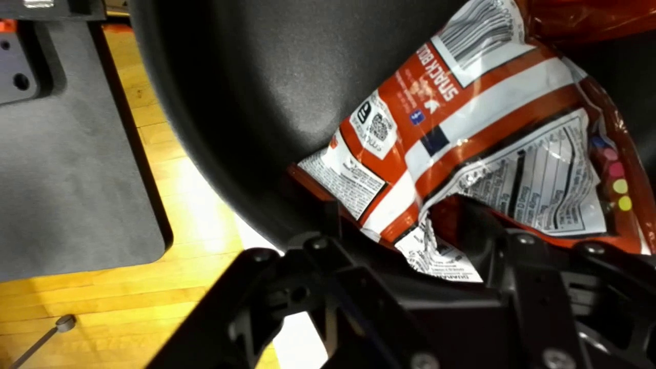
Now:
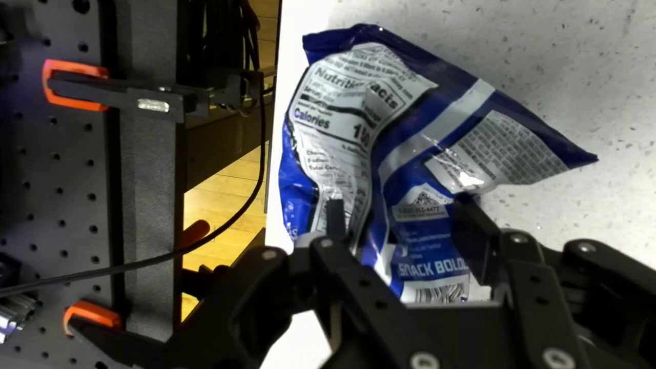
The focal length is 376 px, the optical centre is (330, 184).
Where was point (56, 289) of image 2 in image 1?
out of view
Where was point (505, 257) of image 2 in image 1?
on the gripper
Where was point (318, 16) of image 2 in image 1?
out of view
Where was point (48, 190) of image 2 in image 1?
out of view
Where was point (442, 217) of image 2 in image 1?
moved
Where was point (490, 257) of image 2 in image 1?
on the gripper
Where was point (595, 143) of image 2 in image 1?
out of view
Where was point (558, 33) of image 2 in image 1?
out of view
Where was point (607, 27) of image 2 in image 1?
out of view
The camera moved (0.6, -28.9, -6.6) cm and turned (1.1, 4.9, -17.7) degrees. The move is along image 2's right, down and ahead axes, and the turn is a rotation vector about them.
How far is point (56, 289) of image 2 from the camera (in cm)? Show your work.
In image 1: out of view, so can't triangulate
Estimated depth ≈ 30.0 cm
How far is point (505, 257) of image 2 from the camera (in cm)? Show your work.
In image 1: it moves with the camera, so can't triangulate
Estimated depth ≈ 11.5 cm
